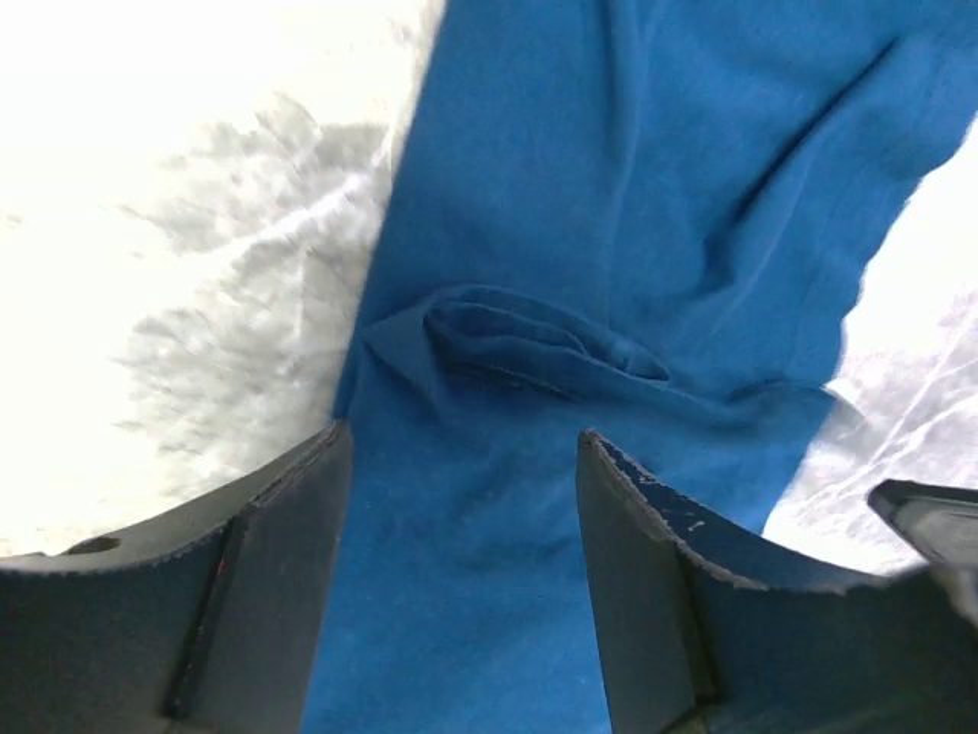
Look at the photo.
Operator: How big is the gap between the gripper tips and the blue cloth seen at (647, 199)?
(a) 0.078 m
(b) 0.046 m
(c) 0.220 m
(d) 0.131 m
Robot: d
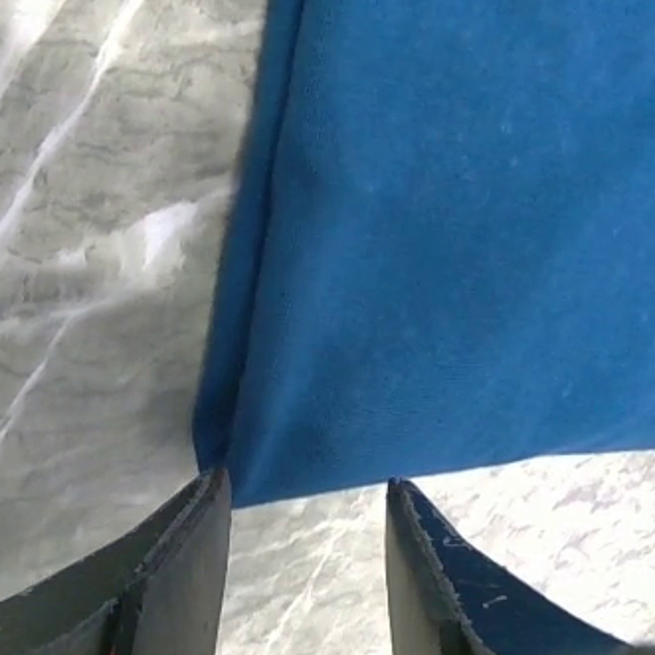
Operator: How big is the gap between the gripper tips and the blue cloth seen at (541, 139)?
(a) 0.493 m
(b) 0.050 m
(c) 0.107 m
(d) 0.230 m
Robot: c
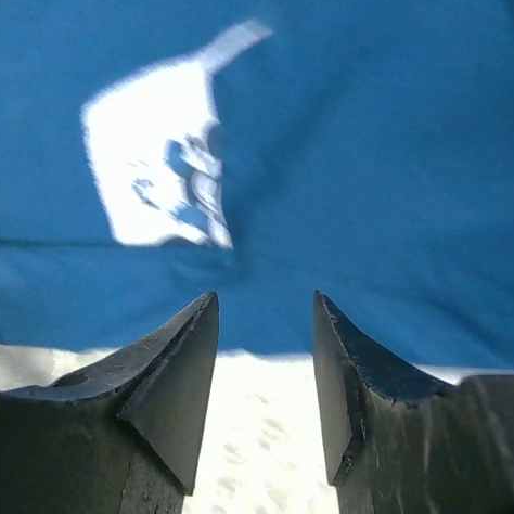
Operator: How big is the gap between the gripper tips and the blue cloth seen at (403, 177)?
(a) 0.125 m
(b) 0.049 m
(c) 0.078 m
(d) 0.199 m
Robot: a
